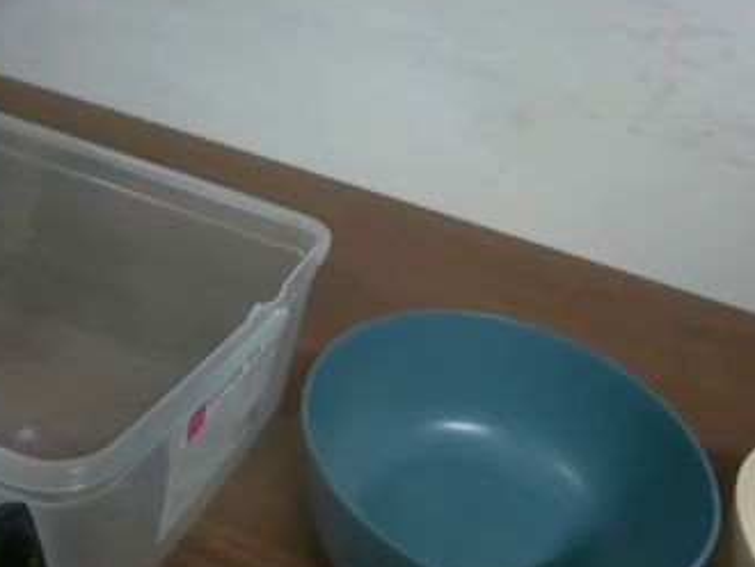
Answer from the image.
Query: Which side of the blue bowl at (515, 490) do I nudge, left or right, so it ends up closer to the middle of the image?
Result: right
Query: To tow the blue bowl at (515, 490) further from the centre of the photo, which side of it should the rope be tied to, right or left?
Result: right
